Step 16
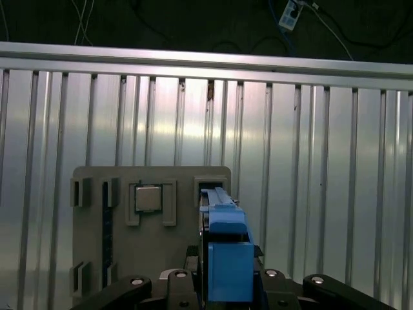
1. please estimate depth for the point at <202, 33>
119.8 centimetres
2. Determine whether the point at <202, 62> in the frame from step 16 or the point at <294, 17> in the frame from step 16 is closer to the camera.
The point at <202, 62> in the frame from step 16
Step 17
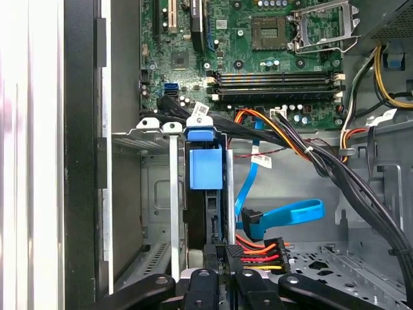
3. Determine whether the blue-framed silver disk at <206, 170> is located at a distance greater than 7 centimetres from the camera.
Yes
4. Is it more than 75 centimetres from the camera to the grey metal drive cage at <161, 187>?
No
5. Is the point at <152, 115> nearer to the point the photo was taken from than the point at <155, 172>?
Yes
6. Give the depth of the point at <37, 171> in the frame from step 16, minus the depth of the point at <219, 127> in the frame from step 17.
10.0 centimetres
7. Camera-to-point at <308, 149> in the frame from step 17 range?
24.6 centimetres
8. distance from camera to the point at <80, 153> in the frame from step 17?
15.2 centimetres
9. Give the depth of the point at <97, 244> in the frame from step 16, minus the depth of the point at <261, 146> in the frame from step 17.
6.6 centimetres
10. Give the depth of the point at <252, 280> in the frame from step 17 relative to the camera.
10.7 centimetres
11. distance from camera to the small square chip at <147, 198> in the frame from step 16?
32.7 centimetres
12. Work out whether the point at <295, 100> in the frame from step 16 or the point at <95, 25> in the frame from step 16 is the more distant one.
The point at <95, 25> in the frame from step 16
